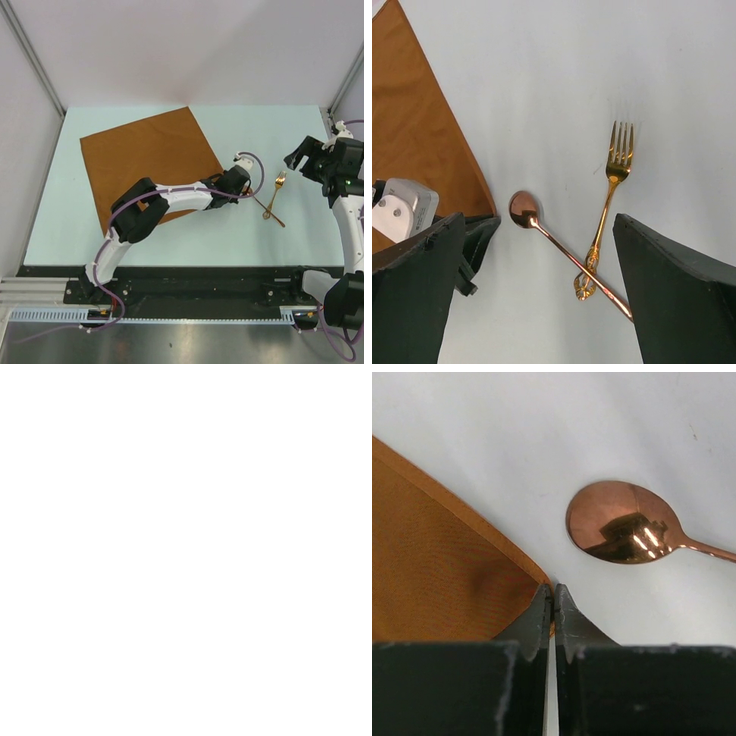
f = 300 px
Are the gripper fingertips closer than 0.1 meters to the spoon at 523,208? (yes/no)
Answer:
No
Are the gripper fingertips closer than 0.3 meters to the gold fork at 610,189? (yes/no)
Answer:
Yes
